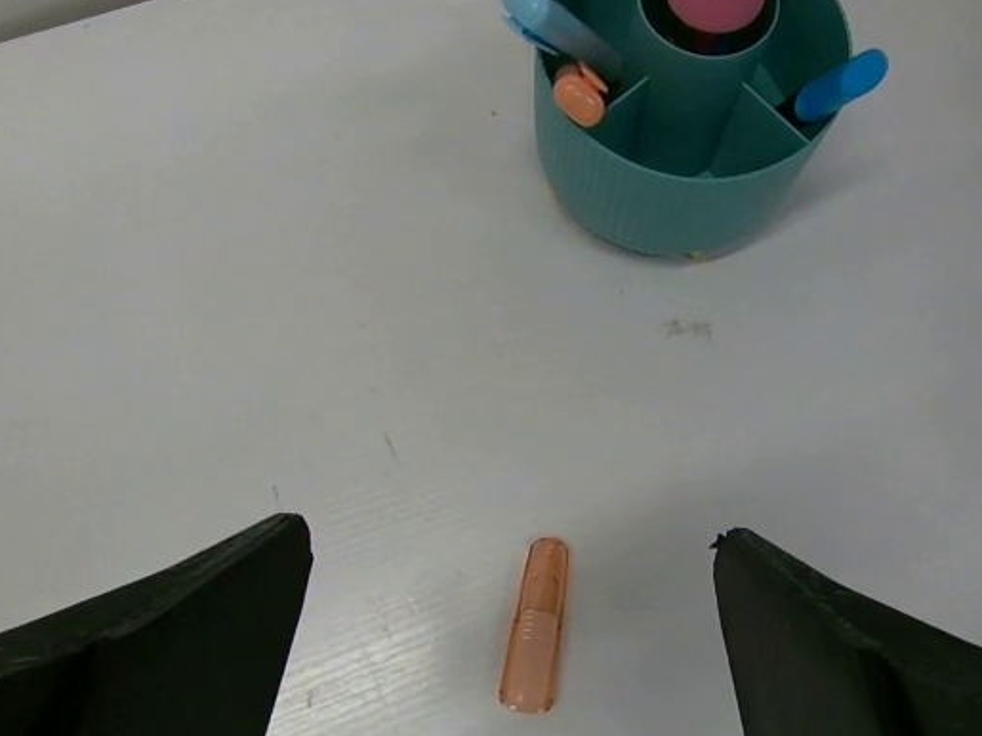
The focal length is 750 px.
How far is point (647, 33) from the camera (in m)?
0.320
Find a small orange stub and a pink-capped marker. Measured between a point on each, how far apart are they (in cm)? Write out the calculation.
Small orange stub: at (531, 664), depth ≈ 36.5 cm
Pink-capped marker: at (731, 16), depth ≈ 30.7 cm
Difference across the image ≈ 29.5 cm
Depth difference = 36.5 − 30.7 = 5.8 cm
Distance = √(difference across the image² + depth difference²) = √(29.5² + 5.8²) = 30.1 cm
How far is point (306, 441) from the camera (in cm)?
39.6
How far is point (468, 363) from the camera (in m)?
0.408
